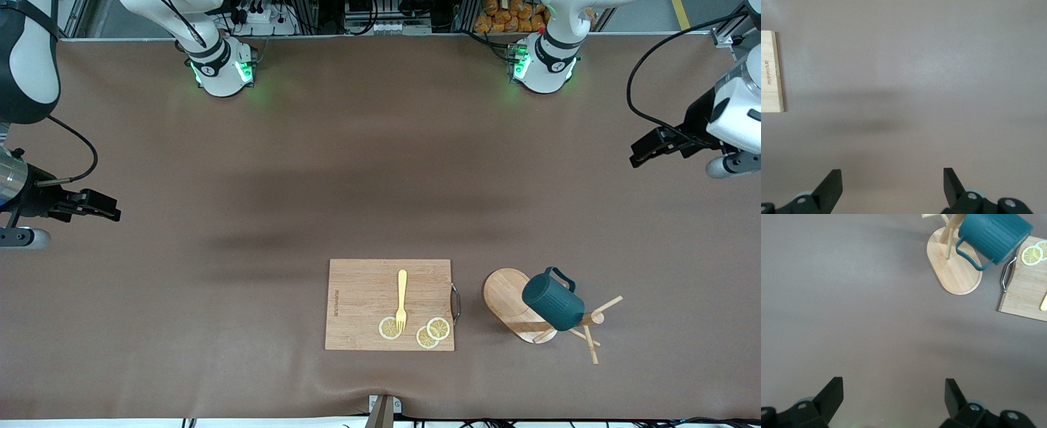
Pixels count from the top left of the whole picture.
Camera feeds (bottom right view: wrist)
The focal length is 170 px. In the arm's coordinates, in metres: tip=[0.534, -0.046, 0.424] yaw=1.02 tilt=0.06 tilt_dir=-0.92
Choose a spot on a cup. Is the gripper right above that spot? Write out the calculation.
Cup: at (995, 236)
Spot straight below the gripper: (904, 323)
Error right in the image: about 0.163 m
Error up in the image: about 0.186 m
Image right, in the arm's axes = (cos(yaw), sin(yaw)) = (cos(1.02), sin(1.02)) = (0.523, 0.852)
Image up, in the arm's axes = (-sin(yaw), cos(yaw)) = (-0.852, 0.523)
Move = error right * image right + error up * image up = 0.163 * (0.523, 0.852) + 0.186 * (-0.852, 0.523) = (-0.073, 0.236) m
Target = tip + move = (0.534, -0.046) + (-0.073, 0.236) = (0.461, 0.190) m
Distance to move = sqrt((-0.073)^2 + 0.236^2) = 0.247 m
Lined up (within 0.02 m)? 0.247 >= 0.02, so no
